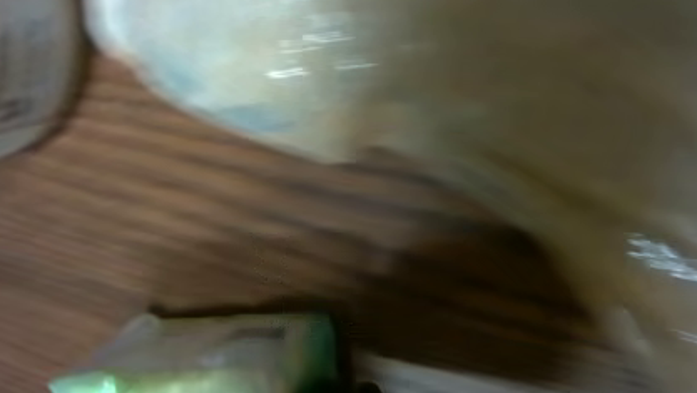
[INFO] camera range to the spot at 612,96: 8 cm
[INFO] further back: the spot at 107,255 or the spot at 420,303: The spot at 107,255
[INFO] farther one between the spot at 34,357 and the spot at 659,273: The spot at 34,357
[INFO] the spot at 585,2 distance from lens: 8 cm
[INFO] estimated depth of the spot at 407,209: 10 cm
